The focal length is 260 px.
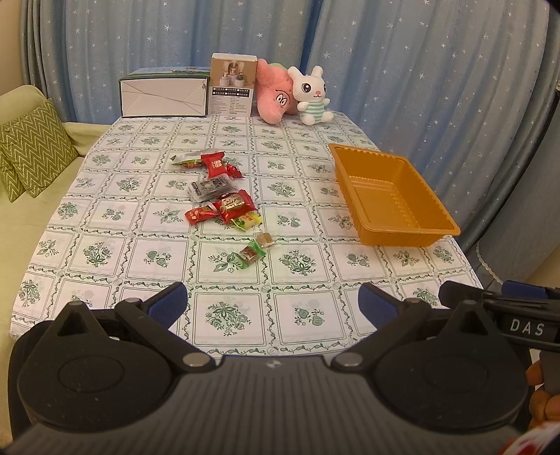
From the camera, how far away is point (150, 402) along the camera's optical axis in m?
0.04

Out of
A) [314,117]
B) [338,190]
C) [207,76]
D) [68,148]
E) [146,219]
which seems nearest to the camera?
[146,219]

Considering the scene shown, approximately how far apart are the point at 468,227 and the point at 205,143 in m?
1.41

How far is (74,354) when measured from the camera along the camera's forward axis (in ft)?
0.16

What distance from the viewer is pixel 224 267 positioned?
351 millimetres

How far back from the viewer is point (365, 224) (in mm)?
362

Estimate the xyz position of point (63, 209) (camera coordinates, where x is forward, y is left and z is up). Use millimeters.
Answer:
(362, 381, 21)

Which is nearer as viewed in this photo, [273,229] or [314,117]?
[273,229]

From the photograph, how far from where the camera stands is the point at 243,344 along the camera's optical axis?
27.5 centimetres

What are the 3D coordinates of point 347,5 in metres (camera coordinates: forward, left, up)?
(0.646, -0.255, 0.745)

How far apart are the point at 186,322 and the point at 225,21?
99.7 cm

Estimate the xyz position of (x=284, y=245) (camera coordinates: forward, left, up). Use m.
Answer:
(0.396, -0.016, -0.037)

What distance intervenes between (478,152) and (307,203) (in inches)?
41.71

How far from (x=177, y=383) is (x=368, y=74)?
110.7cm

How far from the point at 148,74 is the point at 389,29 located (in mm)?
873

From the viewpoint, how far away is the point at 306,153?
2.031 feet

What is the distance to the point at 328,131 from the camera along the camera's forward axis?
75.5cm

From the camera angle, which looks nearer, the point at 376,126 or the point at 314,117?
the point at 314,117

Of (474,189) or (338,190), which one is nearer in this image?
(338,190)

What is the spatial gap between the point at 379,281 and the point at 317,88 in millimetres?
587

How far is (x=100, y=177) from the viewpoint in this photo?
1.458 ft

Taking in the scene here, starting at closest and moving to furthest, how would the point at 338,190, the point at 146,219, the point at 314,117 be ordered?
the point at 146,219 → the point at 338,190 → the point at 314,117

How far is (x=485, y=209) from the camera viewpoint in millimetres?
1053
